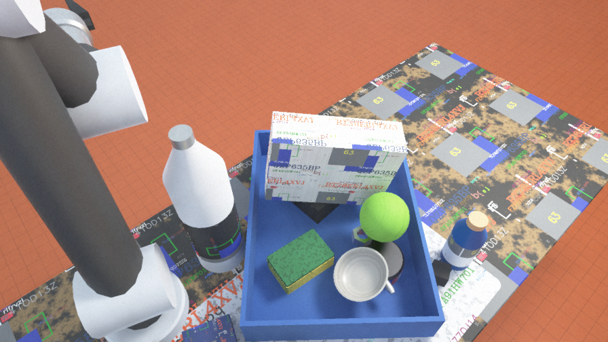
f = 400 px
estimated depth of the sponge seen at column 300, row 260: 685 millimetres
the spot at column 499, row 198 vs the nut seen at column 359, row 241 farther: the spot at column 499, row 198
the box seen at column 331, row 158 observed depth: 630 millimetres
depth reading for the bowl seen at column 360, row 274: 670 millimetres
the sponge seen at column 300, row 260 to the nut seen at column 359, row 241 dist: 108 millimetres
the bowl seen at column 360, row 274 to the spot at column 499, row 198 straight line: 353 millimetres
